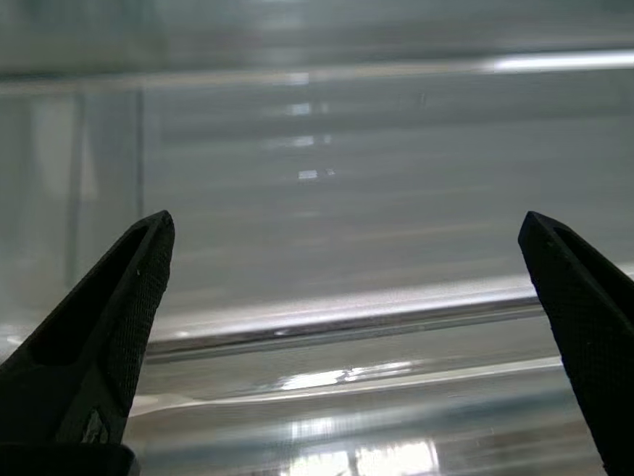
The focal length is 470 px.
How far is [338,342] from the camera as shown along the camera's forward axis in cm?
32.9

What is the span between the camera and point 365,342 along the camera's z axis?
327mm

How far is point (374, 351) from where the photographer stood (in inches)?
12.63

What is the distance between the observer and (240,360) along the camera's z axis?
327 mm

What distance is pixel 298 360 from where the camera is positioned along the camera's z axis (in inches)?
12.75

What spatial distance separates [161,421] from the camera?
0.312 m

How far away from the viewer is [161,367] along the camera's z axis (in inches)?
12.86
